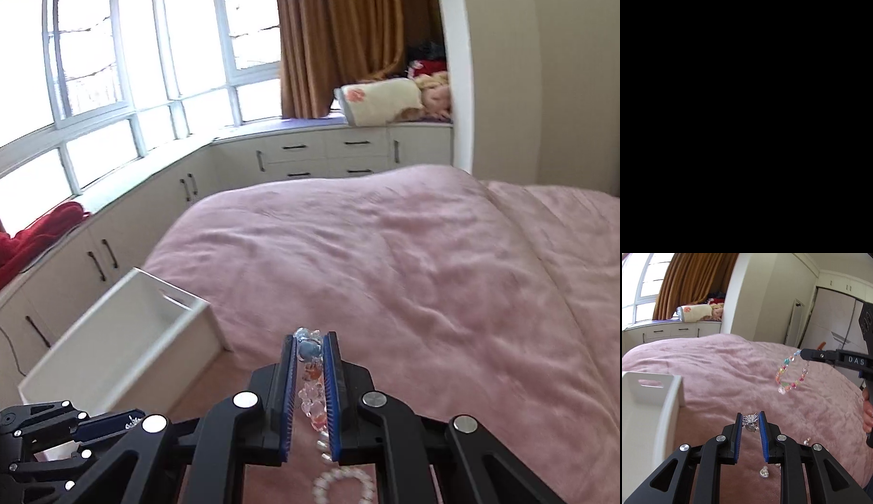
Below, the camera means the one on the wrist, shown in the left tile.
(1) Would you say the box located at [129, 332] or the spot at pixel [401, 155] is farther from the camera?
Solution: The spot at pixel [401, 155] is the farther one.
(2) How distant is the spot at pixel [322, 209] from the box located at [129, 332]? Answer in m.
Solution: ~0.480 m
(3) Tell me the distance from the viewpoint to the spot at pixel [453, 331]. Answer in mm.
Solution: 346 mm or so.
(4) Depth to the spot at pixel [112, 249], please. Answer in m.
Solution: 0.966 m or so.
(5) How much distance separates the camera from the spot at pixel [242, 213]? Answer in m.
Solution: Maybe 0.712 m.
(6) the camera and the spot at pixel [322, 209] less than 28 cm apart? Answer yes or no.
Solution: No
